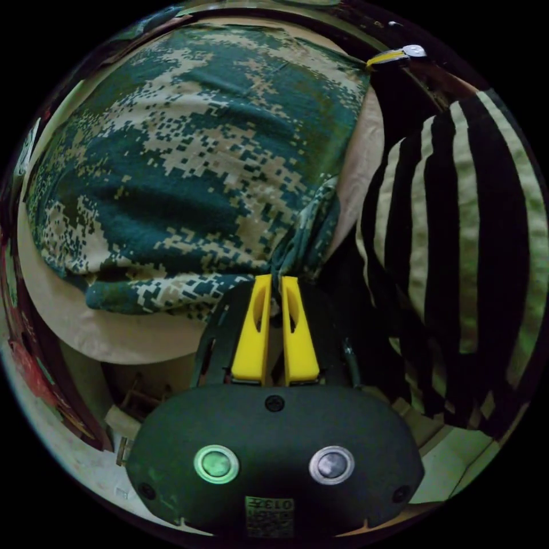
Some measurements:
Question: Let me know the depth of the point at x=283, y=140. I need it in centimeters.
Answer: I'd estimate 15.6 cm.

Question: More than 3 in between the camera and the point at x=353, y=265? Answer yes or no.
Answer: yes

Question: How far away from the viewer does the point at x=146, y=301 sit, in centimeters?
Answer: Roughly 14.5 cm.

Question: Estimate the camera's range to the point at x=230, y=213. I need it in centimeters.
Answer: That's 16.5 cm.

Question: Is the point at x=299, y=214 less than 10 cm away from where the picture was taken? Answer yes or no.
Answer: no

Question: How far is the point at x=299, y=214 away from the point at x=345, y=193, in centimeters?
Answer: Around 8.4 cm, point to point.

